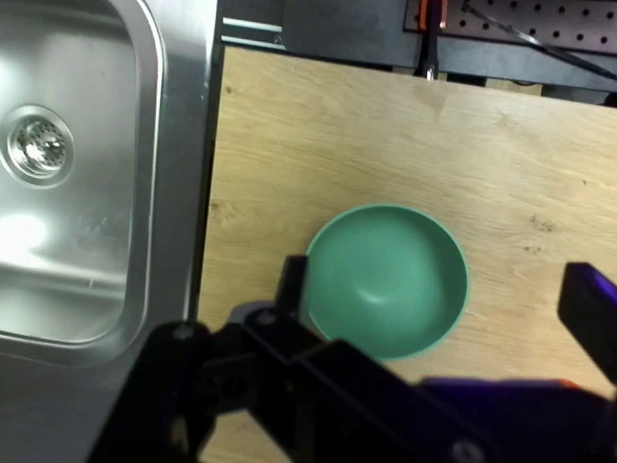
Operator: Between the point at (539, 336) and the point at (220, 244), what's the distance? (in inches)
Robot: Straight line: 13.7 in.
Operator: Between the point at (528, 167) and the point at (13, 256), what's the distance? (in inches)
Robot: Straight line: 28.1 in.
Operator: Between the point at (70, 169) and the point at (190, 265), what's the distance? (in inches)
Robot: Straight line: 11.4 in.
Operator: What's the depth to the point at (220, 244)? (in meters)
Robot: The point at (220, 244) sits about 0.512 m away.
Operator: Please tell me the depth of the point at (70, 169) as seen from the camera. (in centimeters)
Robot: Around 69.6 cm.
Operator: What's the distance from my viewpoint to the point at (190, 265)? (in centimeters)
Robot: It's about 53.8 cm away.
